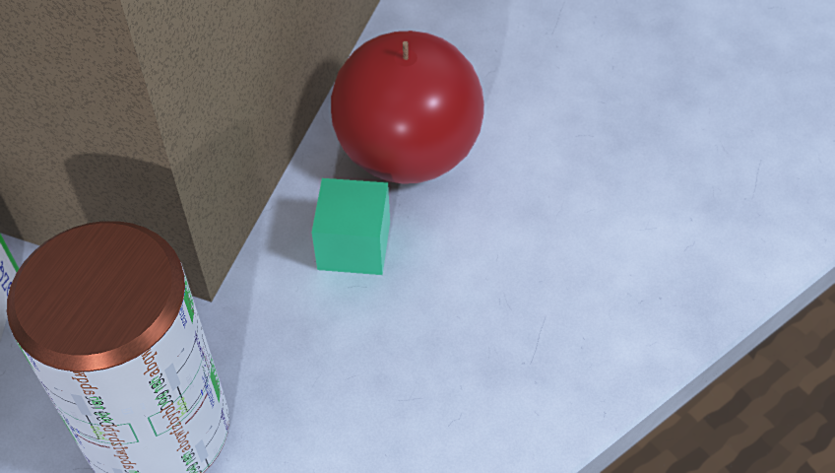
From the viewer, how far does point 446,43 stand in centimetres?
58.2

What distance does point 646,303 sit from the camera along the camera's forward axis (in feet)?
1.866

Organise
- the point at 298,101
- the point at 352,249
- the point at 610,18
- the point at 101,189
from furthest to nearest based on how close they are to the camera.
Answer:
the point at 610,18 > the point at 298,101 > the point at 352,249 > the point at 101,189

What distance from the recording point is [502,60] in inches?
26.06

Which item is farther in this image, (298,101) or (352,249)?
(298,101)

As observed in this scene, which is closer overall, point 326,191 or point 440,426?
point 440,426

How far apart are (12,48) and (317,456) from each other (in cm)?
21.7

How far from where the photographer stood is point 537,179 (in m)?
0.613

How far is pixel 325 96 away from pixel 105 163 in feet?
0.566

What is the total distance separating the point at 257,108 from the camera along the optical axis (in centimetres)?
55.7

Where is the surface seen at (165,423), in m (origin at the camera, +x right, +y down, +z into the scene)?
(-0.100, 0.074, 0.466)

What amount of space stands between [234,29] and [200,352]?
0.465 feet

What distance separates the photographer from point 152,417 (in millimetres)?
457

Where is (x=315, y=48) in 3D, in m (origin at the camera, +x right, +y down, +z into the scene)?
(-0.053, -0.098, 0.609)

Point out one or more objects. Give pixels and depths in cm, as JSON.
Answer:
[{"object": "can", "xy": [120, 349], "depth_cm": 41.9}]

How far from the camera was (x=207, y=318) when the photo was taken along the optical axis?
567 millimetres

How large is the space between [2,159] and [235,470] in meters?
0.177

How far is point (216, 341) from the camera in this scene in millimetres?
560
